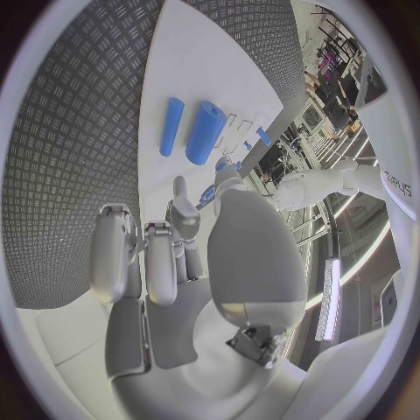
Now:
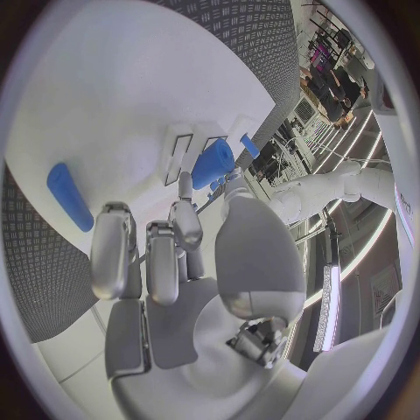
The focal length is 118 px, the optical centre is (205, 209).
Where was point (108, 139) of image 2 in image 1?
[198, 100]
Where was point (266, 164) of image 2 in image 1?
[272, 166]
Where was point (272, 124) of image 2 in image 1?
[279, 125]
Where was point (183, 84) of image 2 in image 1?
[236, 85]
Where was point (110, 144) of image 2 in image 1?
[198, 104]
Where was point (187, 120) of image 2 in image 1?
[232, 106]
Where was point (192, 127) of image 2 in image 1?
[234, 111]
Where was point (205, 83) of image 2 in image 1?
[245, 87]
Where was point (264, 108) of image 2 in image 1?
[275, 109]
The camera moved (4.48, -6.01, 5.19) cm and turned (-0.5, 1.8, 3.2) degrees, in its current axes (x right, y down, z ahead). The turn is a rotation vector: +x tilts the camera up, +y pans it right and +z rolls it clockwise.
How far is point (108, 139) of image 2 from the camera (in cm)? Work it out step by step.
Match in image 1: (198, 100)
Lens distortion: too large to triangulate
Depth ≈ 5.4 cm
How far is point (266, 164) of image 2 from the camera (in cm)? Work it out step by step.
Match in image 1: (272, 166)
Lens distortion: too large to triangulate
Depth ≈ 165.0 cm
